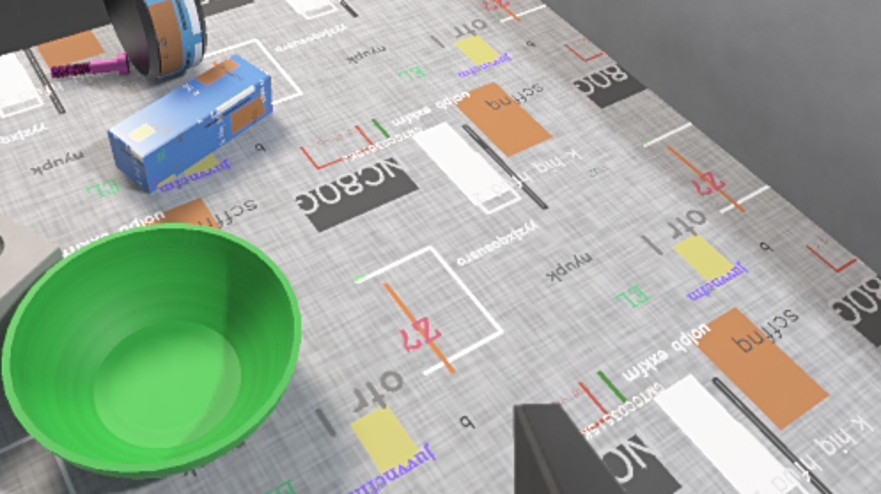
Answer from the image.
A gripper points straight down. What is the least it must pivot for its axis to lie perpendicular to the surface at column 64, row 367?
47 degrees
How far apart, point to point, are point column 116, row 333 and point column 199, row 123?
0.124 m
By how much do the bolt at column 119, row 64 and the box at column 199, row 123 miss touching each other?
0.055 m
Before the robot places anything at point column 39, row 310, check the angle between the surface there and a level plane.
75 degrees
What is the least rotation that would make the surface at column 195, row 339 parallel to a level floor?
2 degrees
